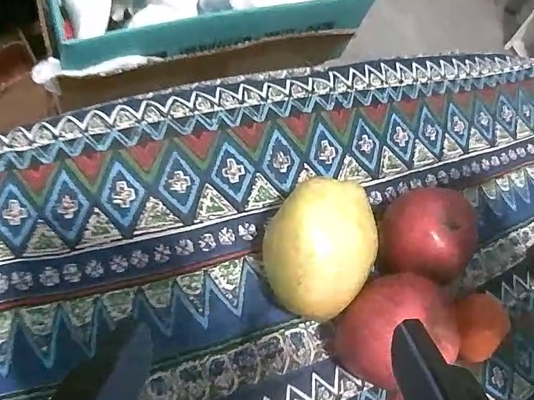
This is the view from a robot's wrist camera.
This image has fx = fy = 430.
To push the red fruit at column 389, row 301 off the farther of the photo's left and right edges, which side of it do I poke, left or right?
right
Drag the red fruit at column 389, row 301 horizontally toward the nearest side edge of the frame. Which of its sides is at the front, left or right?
right
